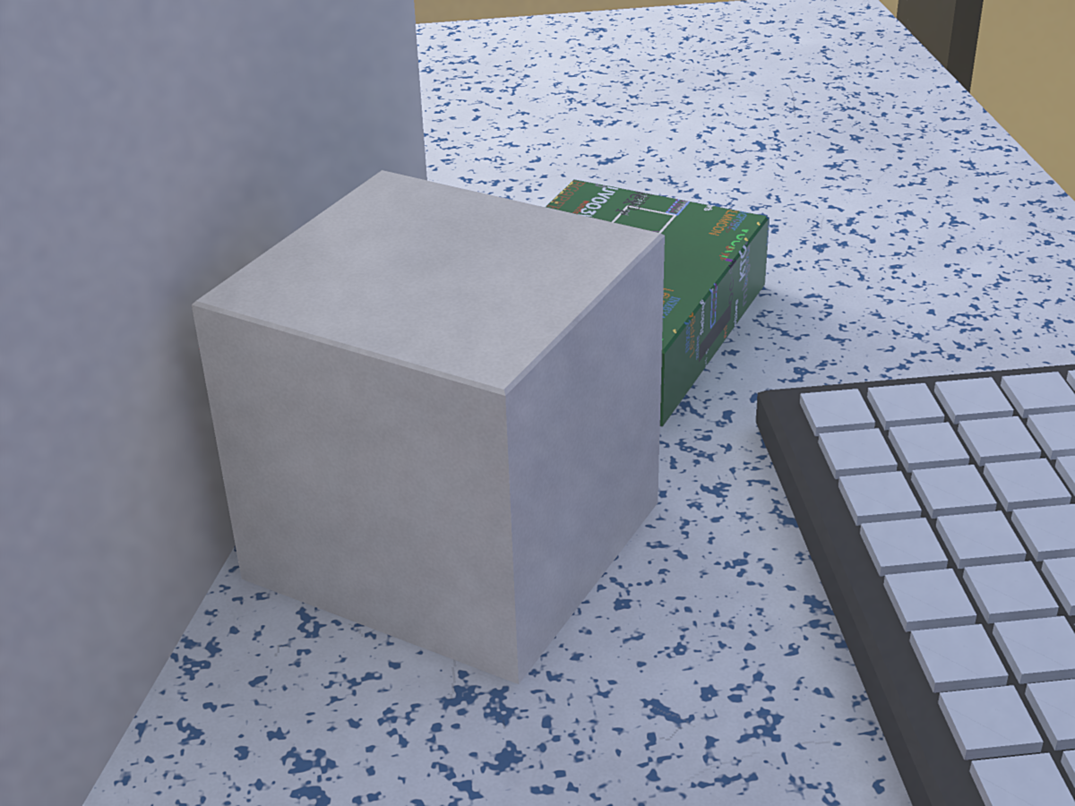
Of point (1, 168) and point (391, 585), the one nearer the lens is point (1, 168).
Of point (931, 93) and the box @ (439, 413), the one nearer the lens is the box @ (439, 413).
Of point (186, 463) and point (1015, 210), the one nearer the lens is point (186, 463).
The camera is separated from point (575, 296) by 324 mm.
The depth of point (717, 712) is 332 mm.
